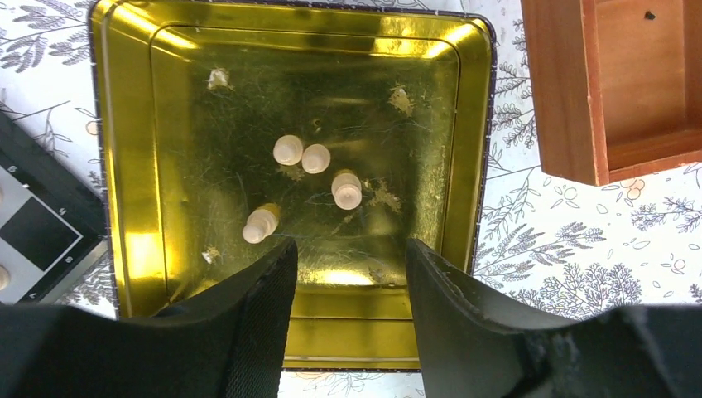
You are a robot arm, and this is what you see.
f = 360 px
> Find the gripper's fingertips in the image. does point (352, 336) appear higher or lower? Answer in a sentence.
In the image, point (352, 336) appears lower than the gripper's fingertips.
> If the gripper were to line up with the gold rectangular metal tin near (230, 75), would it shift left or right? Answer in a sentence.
With the gripper as reference, the gold rectangular metal tin near (230, 75) sits to the left.
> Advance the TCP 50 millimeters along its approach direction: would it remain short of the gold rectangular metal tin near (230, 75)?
yes
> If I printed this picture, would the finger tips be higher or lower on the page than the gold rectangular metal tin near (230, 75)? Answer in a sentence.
The finger tips are lower in the picture.
